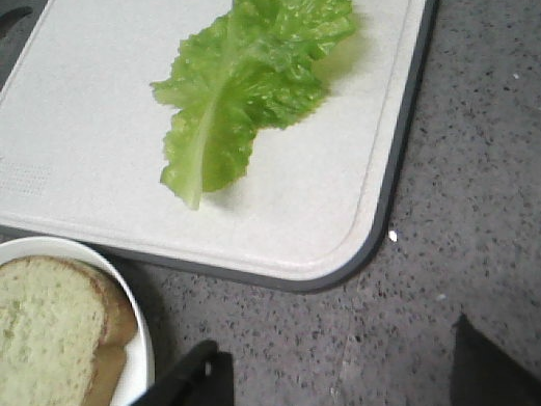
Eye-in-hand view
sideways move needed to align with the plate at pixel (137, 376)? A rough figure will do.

My estimate is 0.10 m left.

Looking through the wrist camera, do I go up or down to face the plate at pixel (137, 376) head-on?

The answer is down.

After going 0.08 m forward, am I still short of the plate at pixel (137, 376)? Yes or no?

yes

